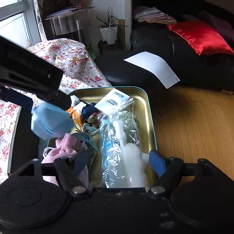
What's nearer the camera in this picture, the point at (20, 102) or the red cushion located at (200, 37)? the point at (20, 102)
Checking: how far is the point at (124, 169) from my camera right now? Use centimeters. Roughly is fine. about 16 centimeters
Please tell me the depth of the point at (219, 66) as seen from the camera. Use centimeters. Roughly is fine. about 67 centimeters
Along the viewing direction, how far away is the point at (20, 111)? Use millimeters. about 217 millimeters
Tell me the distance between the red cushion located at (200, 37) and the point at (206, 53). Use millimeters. about 138 millimeters
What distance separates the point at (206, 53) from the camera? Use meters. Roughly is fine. about 0.61 meters
